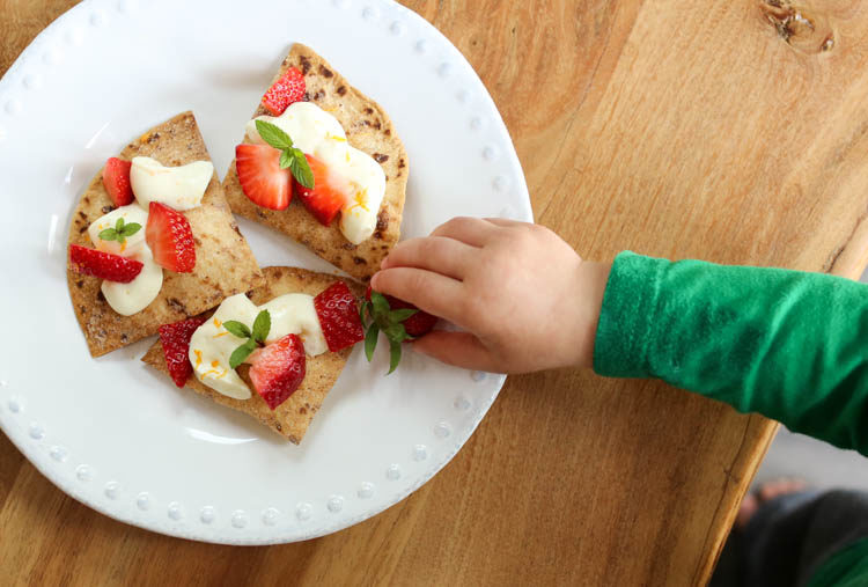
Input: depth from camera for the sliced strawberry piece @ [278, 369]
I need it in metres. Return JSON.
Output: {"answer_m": 0.408}
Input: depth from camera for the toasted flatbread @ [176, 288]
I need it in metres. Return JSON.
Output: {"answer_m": 0.425}
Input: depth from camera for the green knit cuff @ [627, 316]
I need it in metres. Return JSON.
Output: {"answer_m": 0.374}
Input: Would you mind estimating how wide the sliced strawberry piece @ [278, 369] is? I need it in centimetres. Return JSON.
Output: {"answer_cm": 2.5}
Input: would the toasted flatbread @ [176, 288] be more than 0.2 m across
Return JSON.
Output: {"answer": false}
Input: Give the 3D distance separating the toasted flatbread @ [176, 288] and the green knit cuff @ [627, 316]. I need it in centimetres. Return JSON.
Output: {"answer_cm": 20.1}
